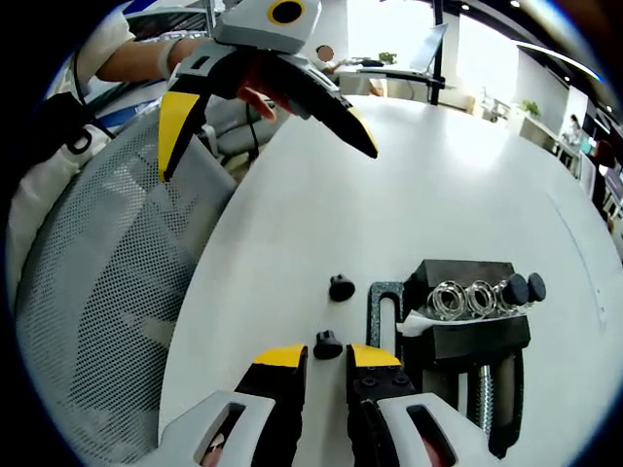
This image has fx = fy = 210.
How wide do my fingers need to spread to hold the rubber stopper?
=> 0.6 inches
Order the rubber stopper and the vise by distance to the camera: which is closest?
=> the vise
